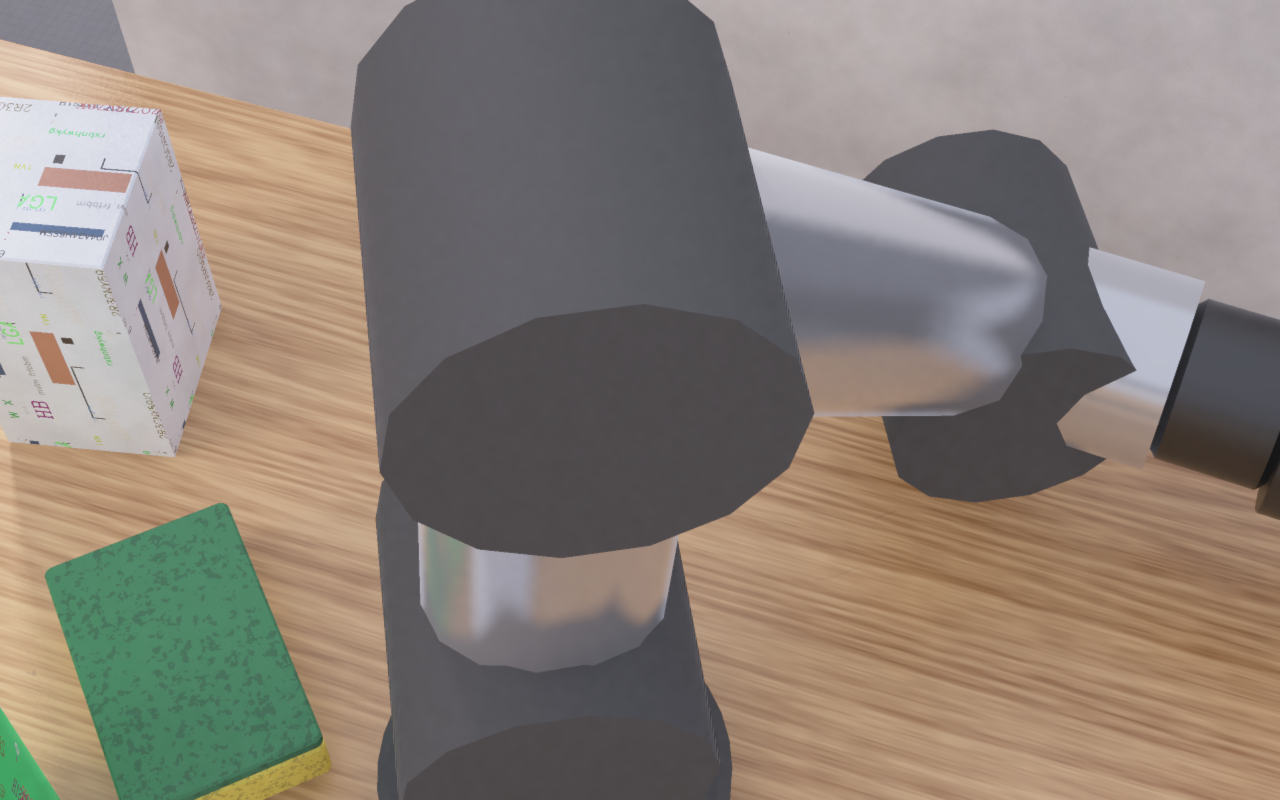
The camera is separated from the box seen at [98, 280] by sixty-six centimetres.
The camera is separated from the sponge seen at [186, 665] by sixty-seven centimetres.
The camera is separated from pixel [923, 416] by sixty-four centimetres.
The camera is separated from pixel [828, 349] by forty-eight centimetres.
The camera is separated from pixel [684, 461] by forty-one centimetres.
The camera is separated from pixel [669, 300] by thirty-seven centimetres.
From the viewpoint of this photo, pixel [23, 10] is one hundred eighty-three centimetres away.
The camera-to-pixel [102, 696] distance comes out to sixty-six centimetres.
